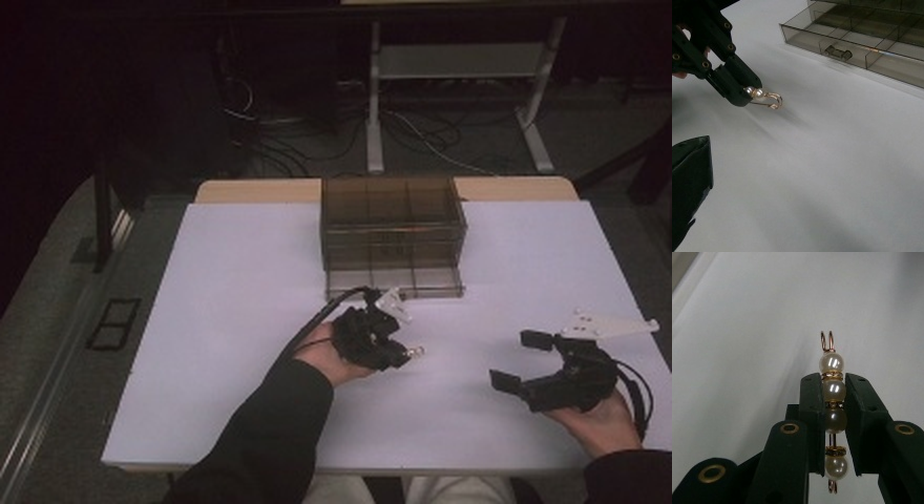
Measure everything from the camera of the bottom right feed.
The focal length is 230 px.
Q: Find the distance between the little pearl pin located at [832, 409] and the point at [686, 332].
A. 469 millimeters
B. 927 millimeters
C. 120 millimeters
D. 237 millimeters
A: C
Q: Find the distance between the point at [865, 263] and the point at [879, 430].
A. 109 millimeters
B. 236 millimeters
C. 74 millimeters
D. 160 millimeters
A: D
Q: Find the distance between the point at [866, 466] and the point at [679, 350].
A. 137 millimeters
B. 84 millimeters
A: A
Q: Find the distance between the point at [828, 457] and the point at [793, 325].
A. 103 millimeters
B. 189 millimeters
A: A
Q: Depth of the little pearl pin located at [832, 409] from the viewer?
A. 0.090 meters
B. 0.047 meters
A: A
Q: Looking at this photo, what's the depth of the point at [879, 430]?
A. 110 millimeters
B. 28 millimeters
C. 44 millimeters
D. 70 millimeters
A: D
